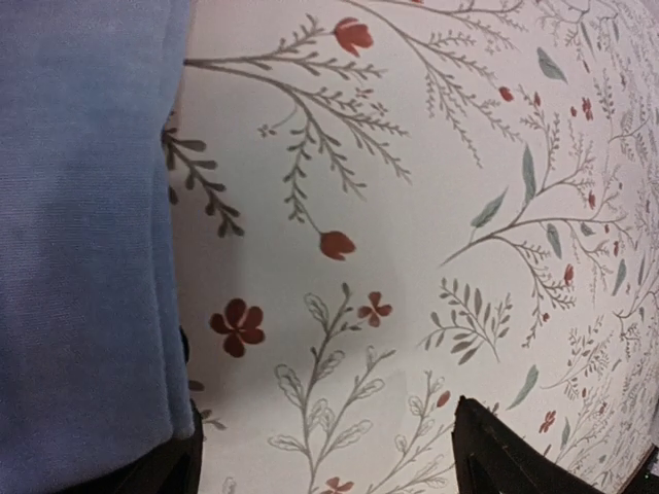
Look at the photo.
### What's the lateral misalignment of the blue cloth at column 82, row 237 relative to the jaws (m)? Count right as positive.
-0.055

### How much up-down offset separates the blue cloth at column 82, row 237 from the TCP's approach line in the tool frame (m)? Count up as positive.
+0.060

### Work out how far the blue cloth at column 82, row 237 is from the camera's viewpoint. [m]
0.066

